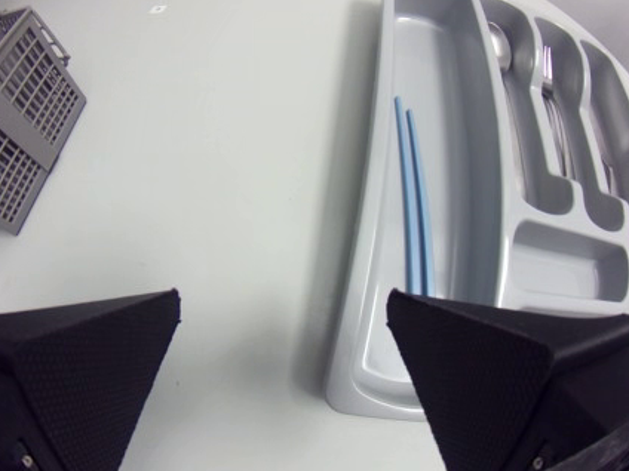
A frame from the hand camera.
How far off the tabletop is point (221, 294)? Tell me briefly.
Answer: Its height is 0.0 cm.
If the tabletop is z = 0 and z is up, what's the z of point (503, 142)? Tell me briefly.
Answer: It's 4.9 cm up.
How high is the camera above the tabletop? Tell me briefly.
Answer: It's 20.2 cm up.
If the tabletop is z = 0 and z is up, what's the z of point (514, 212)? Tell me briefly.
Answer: It's 4.6 cm up.
